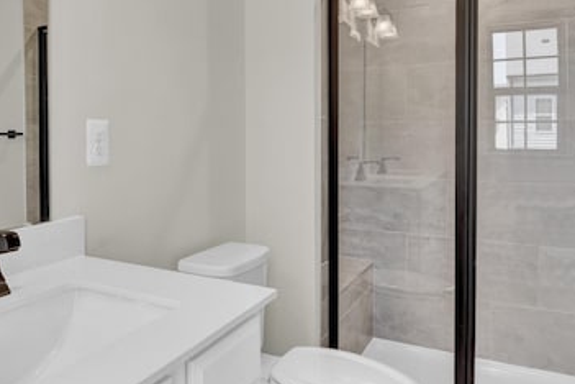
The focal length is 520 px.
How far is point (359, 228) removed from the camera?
2408mm

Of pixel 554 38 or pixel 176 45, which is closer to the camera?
pixel 176 45

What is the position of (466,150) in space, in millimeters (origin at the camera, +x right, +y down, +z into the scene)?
(684, -174, 2214)

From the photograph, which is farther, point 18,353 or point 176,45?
point 176,45

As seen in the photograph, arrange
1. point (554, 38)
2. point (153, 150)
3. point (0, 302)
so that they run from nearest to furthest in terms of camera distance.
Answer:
point (0, 302) → point (153, 150) → point (554, 38)

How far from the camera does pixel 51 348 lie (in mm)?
1016

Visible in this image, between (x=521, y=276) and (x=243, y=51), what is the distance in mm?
1422

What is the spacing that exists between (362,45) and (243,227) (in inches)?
37.2

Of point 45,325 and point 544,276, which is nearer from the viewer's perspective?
point 45,325

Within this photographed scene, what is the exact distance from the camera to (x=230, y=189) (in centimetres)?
217

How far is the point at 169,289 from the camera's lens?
1.09m

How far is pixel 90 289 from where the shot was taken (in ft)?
3.57

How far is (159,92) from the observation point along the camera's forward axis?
167 centimetres

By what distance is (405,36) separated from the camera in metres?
2.26

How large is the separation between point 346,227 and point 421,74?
0.72m

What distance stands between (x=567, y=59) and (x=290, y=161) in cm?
108

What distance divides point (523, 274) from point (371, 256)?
1.87 ft

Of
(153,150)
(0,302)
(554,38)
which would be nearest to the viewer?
(0,302)

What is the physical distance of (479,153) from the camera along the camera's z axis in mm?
2215

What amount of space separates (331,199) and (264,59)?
0.67 metres

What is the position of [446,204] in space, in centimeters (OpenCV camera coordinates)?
(63, 4, 230)

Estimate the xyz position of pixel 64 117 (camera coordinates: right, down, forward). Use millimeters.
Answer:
(-582, -193, 1283)

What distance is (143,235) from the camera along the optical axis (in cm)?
163
